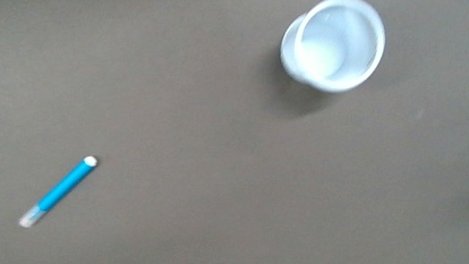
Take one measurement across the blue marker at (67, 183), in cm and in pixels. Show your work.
Physical size ≈ 13.9 cm
Opposite edges: (22, 226), (95, 157)
Size in pixels = √((95 - 22)² + (226 - 157)²) = 100 px
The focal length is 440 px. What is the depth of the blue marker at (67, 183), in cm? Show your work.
Distance from the camera = focal length × physical size / size in pixels = 440 × 13.9 / 100 = 61.2 cm
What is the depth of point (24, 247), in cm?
59.6
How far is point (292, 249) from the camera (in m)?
0.588
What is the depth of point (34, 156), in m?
0.572
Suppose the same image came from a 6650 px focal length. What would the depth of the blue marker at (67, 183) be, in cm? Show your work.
Distance from the camera = focal length × physical size / size in pixels = 6650 × 13.9 / 100 = 924.4 cm
